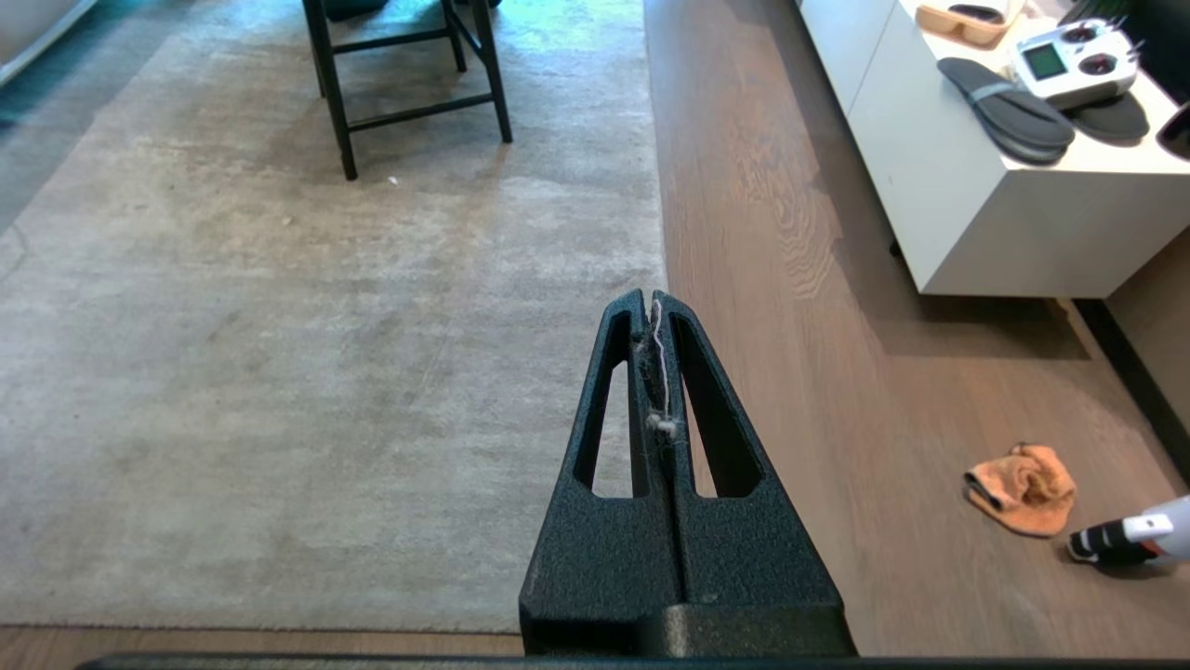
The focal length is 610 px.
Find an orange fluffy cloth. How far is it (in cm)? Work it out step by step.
Position in the image: (1018, 485)
Edges: (988, 514), (1067, 473)
Apparent span = √((1067 - 988)² + (514 - 473)²) = 89 px
Actual span ≈ 14.2 cm
Distance = focal length · actual span / apparent span = 610 · 14.2 / 89 = 97.3 cm
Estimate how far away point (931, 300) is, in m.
1.315
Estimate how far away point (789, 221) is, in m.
1.447
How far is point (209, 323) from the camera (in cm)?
118.1
